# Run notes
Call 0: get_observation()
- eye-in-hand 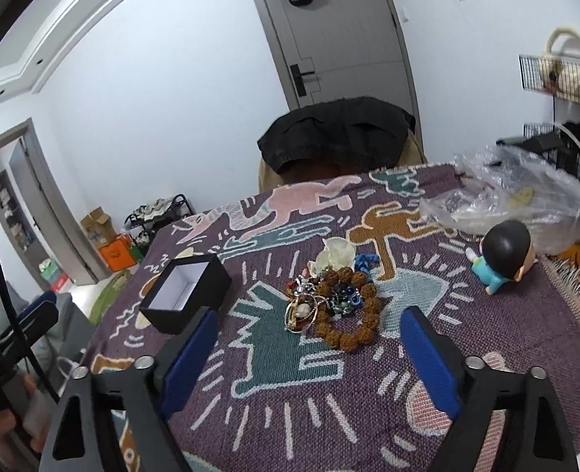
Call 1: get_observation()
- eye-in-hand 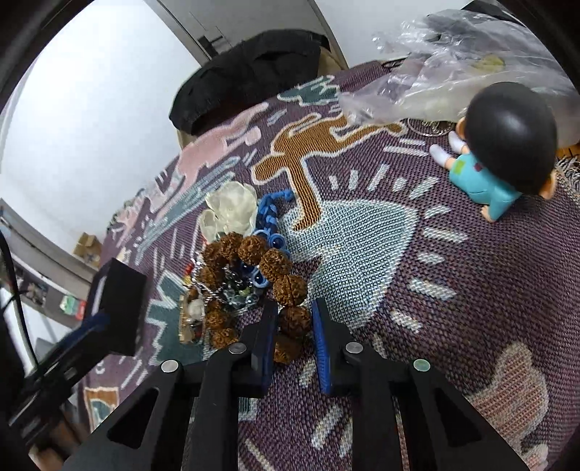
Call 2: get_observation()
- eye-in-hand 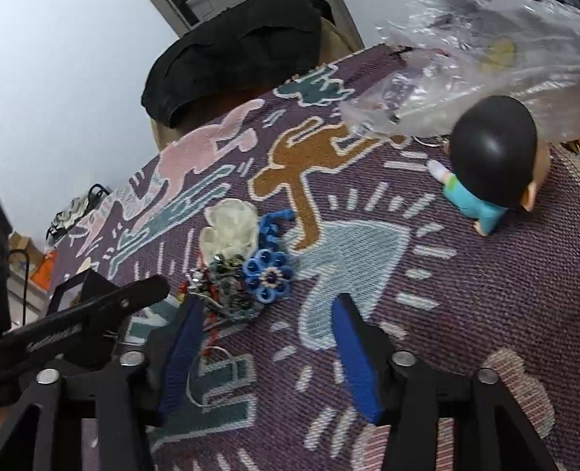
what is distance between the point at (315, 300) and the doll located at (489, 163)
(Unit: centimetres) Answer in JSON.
{"answer_cm": 14.6}
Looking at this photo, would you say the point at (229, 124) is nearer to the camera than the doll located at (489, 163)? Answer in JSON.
{"answer": false}
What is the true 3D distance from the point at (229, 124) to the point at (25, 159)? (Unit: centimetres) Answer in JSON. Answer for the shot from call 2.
{"answer_cm": 200.4}
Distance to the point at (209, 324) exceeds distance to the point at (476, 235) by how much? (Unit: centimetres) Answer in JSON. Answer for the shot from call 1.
{"answer_cm": 4.1}
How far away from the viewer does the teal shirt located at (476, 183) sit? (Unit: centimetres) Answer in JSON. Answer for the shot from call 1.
{"answer_cm": 10.2}
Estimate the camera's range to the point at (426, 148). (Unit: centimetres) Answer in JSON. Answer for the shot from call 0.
{"answer_cm": 156.3}
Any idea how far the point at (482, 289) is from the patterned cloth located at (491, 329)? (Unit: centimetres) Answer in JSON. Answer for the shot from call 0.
{"answer_cm": 6.1}
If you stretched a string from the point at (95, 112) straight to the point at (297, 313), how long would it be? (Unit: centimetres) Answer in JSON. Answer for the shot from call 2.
{"answer_cm": 183.9}
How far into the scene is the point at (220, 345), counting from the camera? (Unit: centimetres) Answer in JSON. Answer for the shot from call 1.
{"answer_cm": 13.6}
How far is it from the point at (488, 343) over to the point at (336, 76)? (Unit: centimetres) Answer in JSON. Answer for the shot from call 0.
{"answer_cm": 170.2}
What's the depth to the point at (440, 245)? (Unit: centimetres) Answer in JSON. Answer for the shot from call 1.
{"answer_cm": 11.7}
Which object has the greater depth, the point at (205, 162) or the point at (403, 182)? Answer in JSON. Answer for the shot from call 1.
{"answer": "point at (205, 162)"}
